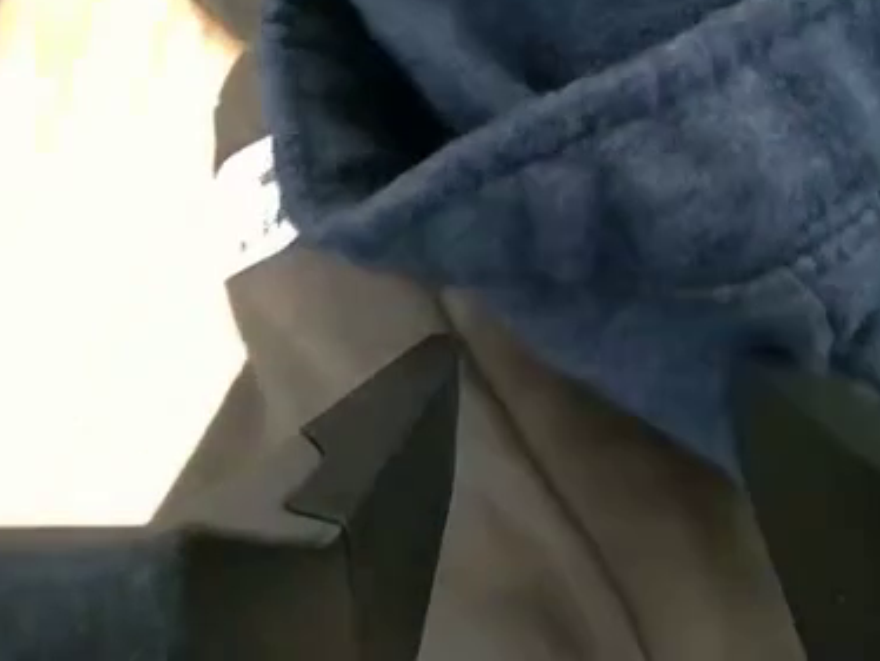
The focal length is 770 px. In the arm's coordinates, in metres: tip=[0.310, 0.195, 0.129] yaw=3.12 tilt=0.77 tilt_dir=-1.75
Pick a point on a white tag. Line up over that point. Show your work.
White tag: pixel (260, 234)
Spot straight below the gripper: (601, 371)
Error right in the picture ≈ -0.062 m
Error up in the picture ≈ 0.041 m
Picture right, in the arm's axes = (cos(yaw), sin(yaw)) = (cos(3.12), sin(3.12)) = (-1.000, 0.022)
Picture up, in the arm's axes = (-sin(yaw), cos(yaw)) = (-0.022, -1.000)
Move = error right * picture right + error up * picture up = -0.062 * (-1.000, 0.022) + 0.041 * (-0.022, -1.000) = (0.061, -0.042) m
New position = tip + move = (0.310, 0.195) + (0.061, -0.042) = (0.371, 0.153) m
Length of the move = sqrt(0.061^2 + (-0.042)^2) = 0.074 m
Lined up to begin with (within 0.02 m)? 0.074 >= 0.02, so no
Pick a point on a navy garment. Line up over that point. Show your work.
Navy garment: pixel (716, 69)
Spot straight below the gripper: (601, 371)
Error right in the picture ≈ 0.005 m
Error up in the picture ≈ 0.026 m
Picture right, in the arm's axes = (cos(yaw), sin(yaw)) = (cos(3.12), sin(3.12)) = (-1.000, 0.022)
Picture up, in the arm's axes = (-sin(yaw), cos(yaw)) = (-0.022, -1.000)
Move = error right * picture right + error up * picture up = 0.005 * (-1.000, 0.022) + 0.026 * (-0.022, -1.000) = (-0.006, -0.026) m
New position = tip + move = (0.310, 0.195) + (-0.006, -0.026) = (0.304, 0.169) m
Length of the move = sqrt((-0.006)^2 + (-0.026)^2) = 0.027 m
Lined up to begin with (within 0.02 m)? 0.027 >= 0.02, so no
